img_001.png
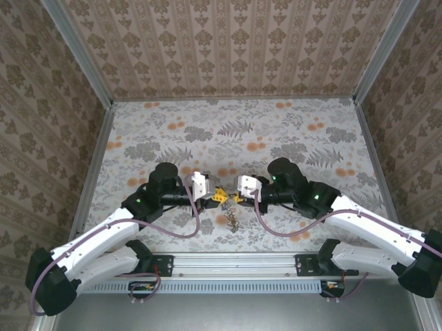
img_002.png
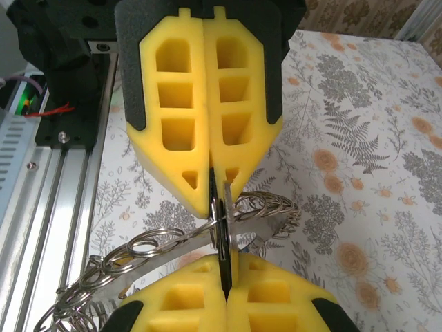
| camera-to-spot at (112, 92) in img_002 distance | 41.7 cm |
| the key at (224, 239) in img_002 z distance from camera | 7.9 cm |
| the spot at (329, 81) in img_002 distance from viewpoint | 52.2 cm |
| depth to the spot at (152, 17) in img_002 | 8.0 cm |
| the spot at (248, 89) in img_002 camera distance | 8.9 cm |
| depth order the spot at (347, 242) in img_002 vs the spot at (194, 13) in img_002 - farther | The spot at (347, 242) in img_002 |
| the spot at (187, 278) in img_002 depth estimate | 7.3 cm |
